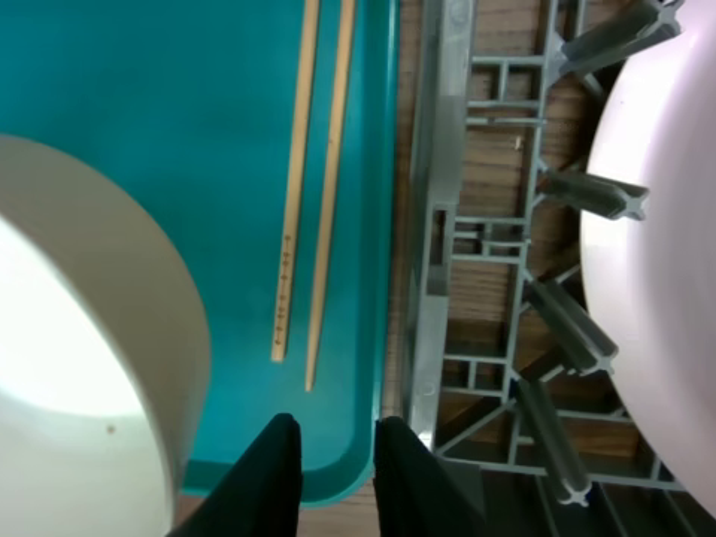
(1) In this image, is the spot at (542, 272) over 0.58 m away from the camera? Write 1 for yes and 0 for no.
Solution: 0
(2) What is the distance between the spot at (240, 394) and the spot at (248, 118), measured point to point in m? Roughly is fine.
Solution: around 0.16 m
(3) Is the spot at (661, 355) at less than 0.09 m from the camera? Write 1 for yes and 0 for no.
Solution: 0
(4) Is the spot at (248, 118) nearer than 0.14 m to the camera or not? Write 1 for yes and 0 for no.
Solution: 0
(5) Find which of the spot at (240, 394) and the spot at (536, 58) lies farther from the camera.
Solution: the spot at (240, 394)
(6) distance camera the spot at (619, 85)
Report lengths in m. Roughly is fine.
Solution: around 0.19 m
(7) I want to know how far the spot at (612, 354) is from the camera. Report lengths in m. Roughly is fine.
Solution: around 0.16 m
